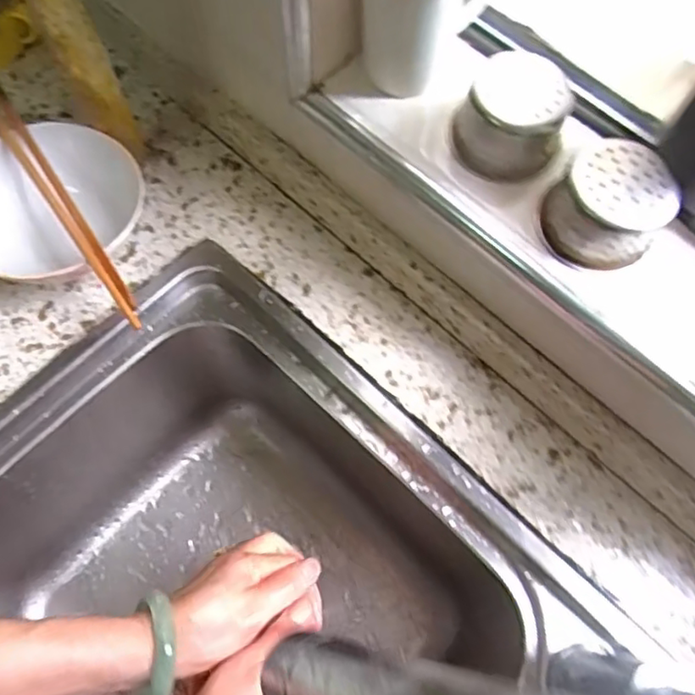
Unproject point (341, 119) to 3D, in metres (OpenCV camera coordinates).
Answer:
(-0.004, -0.155, 0.422)

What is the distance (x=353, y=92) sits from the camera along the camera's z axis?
424 millimetres

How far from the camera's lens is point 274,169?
50.0 cm

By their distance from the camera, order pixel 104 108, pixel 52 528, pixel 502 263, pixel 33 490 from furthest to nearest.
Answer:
pixel 52 528
pixel 33 490
pixel 104 108
pixel 502 263

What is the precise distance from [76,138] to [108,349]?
16.1cm

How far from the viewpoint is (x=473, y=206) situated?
0.395 metres

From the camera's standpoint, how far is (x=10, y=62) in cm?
56.3

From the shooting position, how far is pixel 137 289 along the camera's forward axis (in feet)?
1.579

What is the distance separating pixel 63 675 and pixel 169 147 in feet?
1.322

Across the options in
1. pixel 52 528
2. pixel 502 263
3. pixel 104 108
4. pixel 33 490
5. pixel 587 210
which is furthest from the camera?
pixel 52 528

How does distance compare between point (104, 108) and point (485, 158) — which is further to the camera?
point (104, 108)

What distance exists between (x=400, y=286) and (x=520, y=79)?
16.5cm

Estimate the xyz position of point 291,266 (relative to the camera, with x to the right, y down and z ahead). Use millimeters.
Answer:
(-44, -65, 495)

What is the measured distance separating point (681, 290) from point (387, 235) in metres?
0.197

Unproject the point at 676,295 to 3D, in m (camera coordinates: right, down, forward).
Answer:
(0.199, -0.032, 0.375)

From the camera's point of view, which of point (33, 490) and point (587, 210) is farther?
point (33, 490)

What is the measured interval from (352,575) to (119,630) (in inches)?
11.51

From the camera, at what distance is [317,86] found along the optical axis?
1.395 feet

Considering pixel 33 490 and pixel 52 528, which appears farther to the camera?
pixel 52 528

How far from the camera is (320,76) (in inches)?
16.56

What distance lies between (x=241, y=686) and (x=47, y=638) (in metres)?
0.109

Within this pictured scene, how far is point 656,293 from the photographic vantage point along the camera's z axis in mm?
378

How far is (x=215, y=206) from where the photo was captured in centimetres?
51.3
